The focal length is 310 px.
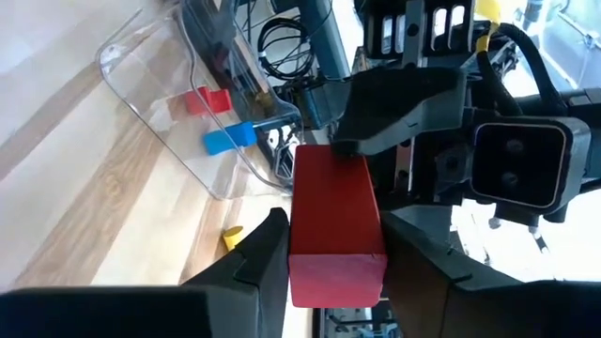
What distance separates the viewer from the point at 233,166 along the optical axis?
18.64 inches

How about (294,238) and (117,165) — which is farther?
(117,165)

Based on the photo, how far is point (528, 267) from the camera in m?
3.16

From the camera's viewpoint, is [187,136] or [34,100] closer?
[34,100]

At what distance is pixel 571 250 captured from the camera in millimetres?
2924

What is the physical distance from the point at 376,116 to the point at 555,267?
391.0 cm

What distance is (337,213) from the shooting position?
101 mm

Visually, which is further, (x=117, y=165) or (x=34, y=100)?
(x=117, y=165)

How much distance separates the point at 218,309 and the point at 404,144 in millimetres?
160

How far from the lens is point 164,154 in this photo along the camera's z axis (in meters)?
0.34

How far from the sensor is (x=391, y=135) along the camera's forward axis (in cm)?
12.8

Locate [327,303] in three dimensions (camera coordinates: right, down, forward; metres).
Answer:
(0.007, 0.045, 0.103)

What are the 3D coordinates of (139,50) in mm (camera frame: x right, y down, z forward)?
(-183, -131, 333)

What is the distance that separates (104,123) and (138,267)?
134 millimetres

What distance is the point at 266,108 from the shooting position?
546 mm

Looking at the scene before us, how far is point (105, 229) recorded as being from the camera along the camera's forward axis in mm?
254

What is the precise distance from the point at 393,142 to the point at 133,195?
0.26 m
